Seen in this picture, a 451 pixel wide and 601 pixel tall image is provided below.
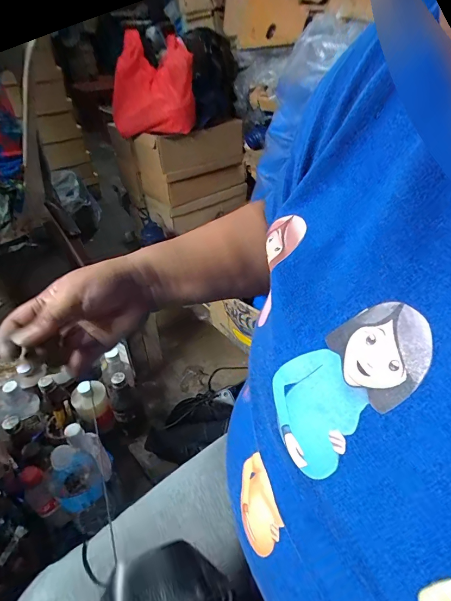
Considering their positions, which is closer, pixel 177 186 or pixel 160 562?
pixel 160 562

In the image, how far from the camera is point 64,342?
0.299 metres

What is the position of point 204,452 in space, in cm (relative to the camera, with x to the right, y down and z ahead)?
(-2.5, 17.4, 38.7)

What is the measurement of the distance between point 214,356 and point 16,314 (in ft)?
2.378

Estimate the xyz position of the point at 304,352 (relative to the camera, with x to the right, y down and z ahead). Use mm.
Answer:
(40, 26, 171)

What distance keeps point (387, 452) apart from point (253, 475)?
4.30 inches

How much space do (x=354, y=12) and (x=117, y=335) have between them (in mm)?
766

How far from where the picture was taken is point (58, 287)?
295 mm

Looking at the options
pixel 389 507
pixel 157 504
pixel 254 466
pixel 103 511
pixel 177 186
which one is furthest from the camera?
pixel 177 186

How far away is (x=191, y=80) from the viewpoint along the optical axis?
0.940 meters

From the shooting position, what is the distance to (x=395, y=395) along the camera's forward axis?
0.143 metres

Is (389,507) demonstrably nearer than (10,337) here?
Yes

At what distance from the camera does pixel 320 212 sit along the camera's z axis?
200 mm

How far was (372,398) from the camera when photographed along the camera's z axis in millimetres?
148

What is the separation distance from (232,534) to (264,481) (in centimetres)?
11.5

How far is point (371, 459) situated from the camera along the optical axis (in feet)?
0.464

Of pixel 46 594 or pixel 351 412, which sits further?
pixel 46 594

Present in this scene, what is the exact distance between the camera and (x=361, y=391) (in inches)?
5.98

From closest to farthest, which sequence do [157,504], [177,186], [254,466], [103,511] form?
[254,466] → [157,504] → [103,511] → [177,186]

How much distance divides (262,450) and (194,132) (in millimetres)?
995

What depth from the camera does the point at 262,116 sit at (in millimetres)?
1104

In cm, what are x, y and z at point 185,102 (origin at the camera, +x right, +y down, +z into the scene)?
(-11.3, -56.2, 96.0)

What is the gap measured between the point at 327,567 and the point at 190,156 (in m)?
1.036
